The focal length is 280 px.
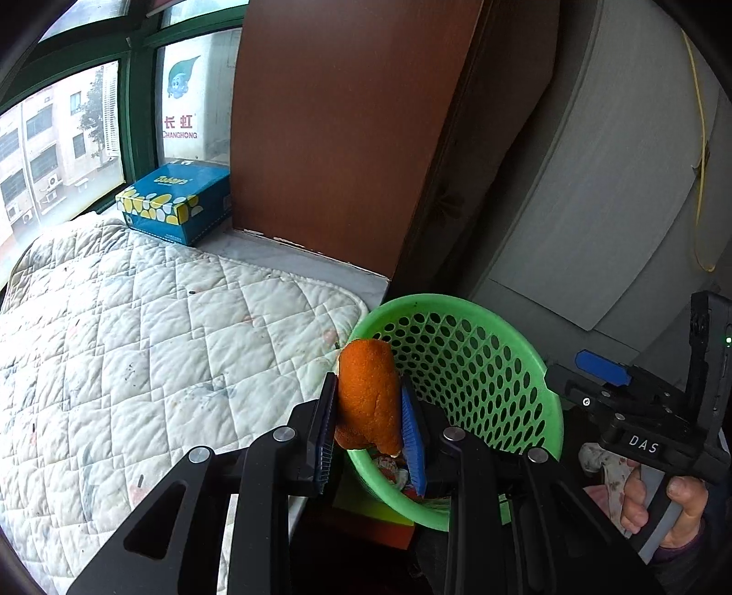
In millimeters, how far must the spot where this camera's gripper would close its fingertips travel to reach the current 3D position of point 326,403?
36

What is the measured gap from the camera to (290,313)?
13.62 inches

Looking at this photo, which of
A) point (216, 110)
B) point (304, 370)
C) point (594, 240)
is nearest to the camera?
point (304, 370)

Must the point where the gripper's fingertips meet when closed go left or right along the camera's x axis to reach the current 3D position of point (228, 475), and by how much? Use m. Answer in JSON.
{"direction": "left", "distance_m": 0.040}

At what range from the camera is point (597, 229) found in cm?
43.3

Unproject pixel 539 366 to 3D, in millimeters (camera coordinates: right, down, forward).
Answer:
(220, 69, 304)

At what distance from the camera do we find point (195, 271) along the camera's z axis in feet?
1.174

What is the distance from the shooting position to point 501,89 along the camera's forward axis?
0.392 m

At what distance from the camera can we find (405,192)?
0.330 m

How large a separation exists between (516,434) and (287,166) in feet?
1.567

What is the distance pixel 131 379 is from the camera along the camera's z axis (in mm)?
235

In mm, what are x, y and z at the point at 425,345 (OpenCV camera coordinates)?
(85, 48, 389)

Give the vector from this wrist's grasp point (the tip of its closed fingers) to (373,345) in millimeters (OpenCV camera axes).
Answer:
(3, -21, -15)

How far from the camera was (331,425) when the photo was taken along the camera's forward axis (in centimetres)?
9.3

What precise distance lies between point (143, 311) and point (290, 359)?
0.742ft

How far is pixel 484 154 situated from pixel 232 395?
639 millimetres

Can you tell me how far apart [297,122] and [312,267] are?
21.6cm

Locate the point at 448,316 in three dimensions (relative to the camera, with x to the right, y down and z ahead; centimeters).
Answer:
(10.7, 0.6, 35.4)

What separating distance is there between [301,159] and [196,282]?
0.739ft

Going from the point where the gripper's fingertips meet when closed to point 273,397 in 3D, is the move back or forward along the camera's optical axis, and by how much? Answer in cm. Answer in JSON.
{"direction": "forward", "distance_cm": 13.8}

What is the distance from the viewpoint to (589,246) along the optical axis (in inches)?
18.22

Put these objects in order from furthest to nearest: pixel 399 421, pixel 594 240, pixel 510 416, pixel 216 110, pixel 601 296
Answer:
pixel 216 110
pixel 601 296
pixel 594 240
pixel 510 416
pixel 399 421

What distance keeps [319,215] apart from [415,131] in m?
0.186

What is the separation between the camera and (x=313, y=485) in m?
0.066

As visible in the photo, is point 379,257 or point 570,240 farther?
point 570,240

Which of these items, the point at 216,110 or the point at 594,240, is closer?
the point at 594,240

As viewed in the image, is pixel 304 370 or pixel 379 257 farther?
pixel 379 257
